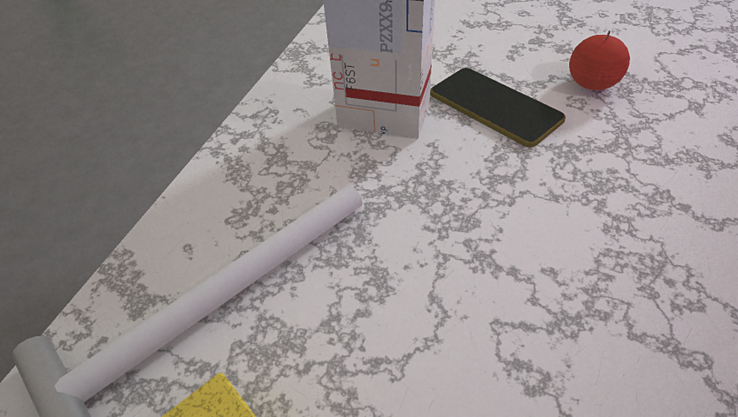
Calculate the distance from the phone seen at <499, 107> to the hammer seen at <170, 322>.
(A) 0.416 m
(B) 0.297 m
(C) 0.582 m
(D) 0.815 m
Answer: (A)
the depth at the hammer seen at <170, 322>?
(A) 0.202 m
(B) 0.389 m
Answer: (B)
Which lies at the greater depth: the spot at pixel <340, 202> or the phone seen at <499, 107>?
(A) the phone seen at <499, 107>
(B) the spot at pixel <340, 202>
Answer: (A)
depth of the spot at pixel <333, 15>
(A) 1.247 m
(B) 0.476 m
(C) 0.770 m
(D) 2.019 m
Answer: (B)
